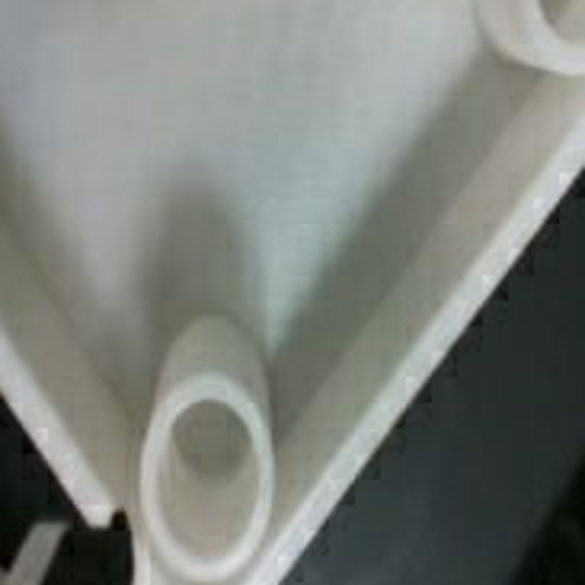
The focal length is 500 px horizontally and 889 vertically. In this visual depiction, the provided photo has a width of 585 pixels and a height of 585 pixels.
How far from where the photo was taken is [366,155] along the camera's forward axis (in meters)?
0.142

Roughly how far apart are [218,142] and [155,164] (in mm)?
17

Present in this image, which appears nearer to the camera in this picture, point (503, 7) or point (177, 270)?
point (503, 7)

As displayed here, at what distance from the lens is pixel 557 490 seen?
17.1cm

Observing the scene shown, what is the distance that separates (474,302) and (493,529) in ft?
0.229

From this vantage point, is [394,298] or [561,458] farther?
[561,458]

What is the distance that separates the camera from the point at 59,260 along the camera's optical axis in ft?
0.457

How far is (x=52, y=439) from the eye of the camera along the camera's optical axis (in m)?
0.122

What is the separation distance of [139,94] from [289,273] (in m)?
0.049

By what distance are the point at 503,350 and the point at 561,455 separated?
3.2 centimetres

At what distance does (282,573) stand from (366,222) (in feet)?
0.195

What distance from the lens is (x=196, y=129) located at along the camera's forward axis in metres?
0.137

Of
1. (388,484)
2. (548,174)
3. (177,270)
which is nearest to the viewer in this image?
(548,174)

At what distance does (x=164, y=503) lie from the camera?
12.9 cm

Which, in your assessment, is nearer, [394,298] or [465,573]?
[394,298]

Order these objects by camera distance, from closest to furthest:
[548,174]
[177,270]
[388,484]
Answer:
[548,174] < [177,270] < [388,484]

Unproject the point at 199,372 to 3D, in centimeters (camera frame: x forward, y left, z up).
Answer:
(12.3, 2.2, -1.1)

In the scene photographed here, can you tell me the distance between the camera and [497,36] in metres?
0.131

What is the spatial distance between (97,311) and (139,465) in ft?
0.087

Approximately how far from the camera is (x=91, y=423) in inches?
5.21

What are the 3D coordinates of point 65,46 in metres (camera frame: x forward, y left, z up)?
(0.131, 0.057, 0.035)

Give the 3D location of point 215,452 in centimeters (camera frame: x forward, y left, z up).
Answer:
(15.2, 2.3, -2.7)

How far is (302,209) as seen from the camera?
5.64 inches
